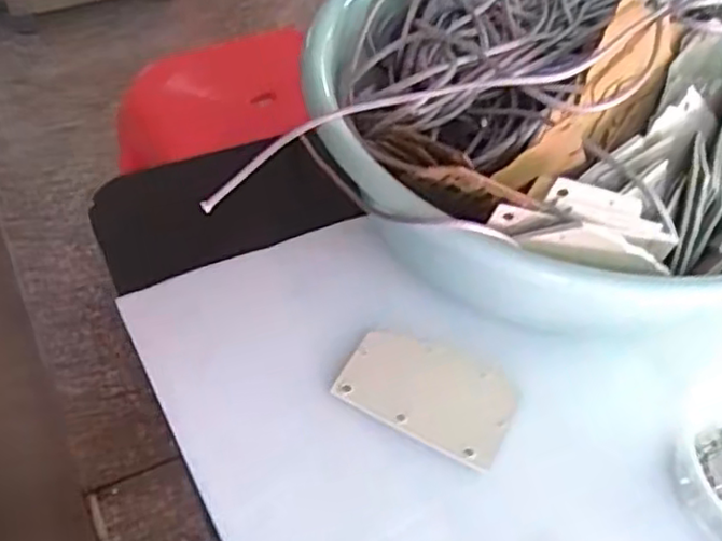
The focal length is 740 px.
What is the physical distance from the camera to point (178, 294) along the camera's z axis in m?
0.40

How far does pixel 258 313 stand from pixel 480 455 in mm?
136

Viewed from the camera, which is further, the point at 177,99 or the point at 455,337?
the point at 177,99

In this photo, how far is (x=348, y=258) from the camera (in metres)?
0.42

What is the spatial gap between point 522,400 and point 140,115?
0.82 metres

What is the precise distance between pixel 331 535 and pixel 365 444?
46mm

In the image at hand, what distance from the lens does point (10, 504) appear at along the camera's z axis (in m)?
1.08

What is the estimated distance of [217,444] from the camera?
1.140ft

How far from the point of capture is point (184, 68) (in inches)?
40.07

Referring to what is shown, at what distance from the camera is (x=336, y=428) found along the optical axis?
35.8 centimetres

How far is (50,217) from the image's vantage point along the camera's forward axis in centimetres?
142.7

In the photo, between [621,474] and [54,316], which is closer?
[621,474]

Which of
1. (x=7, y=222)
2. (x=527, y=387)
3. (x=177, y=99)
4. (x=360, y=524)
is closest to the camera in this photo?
(x=360, y=524)

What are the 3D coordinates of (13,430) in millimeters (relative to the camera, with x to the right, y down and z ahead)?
(-542, 250, 1155)

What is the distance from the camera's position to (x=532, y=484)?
1.130ft

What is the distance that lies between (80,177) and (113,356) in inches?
17.35

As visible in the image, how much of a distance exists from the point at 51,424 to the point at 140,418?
13.9cm

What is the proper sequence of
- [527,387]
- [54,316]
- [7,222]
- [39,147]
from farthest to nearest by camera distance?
[39,147]
[7,222]
[54,316]
[527,387]

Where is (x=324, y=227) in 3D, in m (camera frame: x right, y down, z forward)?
(-0.021, -0.025, 0.439)

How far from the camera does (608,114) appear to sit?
394 mm

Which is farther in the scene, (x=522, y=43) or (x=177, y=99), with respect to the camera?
(x=177, y=99)

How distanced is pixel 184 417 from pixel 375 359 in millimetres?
98

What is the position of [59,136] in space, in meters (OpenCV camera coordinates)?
(-0.650, -0.290, 1.599)
